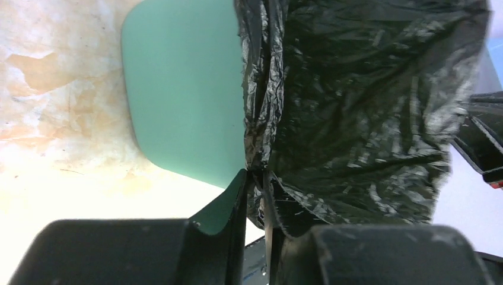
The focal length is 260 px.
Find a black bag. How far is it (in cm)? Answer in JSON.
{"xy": [359, 76], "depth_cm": 12.1}
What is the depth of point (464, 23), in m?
0.100
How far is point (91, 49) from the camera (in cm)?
22.5
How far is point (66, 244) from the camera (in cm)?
3.2
